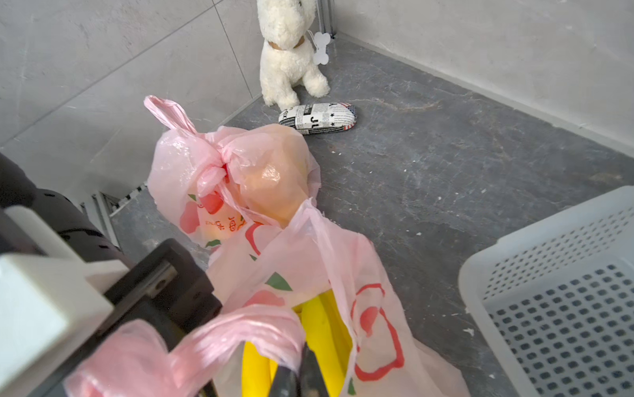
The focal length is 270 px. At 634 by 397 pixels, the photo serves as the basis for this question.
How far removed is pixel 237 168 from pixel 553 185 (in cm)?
46.1

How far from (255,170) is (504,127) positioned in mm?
428

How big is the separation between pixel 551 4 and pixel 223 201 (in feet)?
1.765

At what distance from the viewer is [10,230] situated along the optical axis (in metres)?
0.060

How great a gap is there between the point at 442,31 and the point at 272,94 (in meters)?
0.360

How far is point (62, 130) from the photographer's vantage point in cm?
50.0

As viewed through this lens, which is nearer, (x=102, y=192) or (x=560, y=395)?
(x=560, y=395)

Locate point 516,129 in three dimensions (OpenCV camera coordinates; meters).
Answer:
(0.334, -0.107, 0.471)

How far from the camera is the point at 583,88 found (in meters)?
0.434

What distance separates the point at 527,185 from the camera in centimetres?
41.8

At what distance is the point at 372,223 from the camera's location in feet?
1.416

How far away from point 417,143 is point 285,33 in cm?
29.7

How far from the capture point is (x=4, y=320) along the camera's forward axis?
0.158 feet

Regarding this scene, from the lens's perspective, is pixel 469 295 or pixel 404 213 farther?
pixel 404 213

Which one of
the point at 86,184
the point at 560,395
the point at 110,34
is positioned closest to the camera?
the point at 560,395

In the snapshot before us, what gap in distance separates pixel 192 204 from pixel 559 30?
0.583m

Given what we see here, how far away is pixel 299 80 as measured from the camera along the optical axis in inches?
24.69

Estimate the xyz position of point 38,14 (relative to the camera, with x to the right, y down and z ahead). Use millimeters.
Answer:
(-446, -274, 408)

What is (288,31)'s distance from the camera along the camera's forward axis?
47.5cm

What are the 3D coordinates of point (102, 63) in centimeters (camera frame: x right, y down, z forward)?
(-40.9, -23.9, 49.0)

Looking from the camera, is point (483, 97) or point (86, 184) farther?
point (86, 184)

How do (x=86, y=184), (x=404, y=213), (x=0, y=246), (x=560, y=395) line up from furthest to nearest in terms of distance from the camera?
1. (x=86, y=184)
2. (x=404, y=213)
3. (x=560, y=395)
4. (x=0, y=246)

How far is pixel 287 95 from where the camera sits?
22.96 inches
